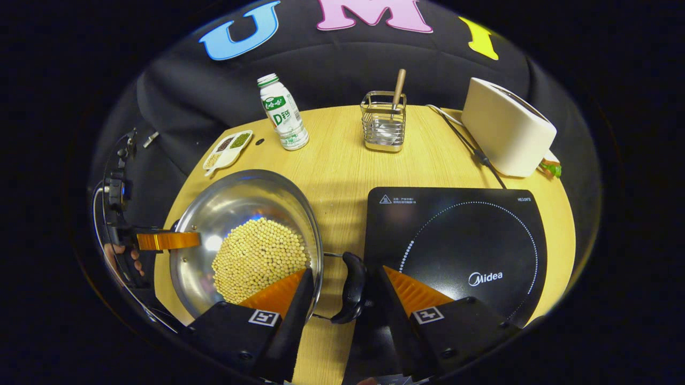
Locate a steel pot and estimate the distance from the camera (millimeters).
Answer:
(238,206), 227 millimeters

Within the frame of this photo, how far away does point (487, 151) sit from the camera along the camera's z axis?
243 millimetres

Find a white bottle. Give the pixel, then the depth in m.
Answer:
[283, 120], 0.293 m

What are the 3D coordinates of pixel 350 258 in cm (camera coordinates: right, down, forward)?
(0.6, 6.4, 14.7)

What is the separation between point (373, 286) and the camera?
145 mm

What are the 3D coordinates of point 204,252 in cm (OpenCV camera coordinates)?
(-23.6, 10.8, 20.6)

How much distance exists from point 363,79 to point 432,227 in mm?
581

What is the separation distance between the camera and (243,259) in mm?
209

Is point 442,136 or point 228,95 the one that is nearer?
point 442,136

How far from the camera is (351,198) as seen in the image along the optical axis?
0.268 meters

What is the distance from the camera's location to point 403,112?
238 mm

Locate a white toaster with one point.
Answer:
(505, 128)

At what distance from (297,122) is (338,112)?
0.194 metres

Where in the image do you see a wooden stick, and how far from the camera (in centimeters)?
(400, 84), 25.8 centimeters

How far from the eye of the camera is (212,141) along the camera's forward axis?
1.938 feet

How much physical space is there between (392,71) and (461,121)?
30.4cm

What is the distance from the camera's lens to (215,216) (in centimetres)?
22.1

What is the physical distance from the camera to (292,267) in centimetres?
18.8

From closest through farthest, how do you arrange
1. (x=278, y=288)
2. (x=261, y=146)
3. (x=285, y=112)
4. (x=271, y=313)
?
1. (x=271, y=313)
2. (x=278, y=288)
3. (x=285, y=112)
4. (x=261, y=146)

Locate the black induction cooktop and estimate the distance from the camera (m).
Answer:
(460, 240), 0.153 m

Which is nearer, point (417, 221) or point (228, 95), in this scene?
point (417, 221)

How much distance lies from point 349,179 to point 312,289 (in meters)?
0.209
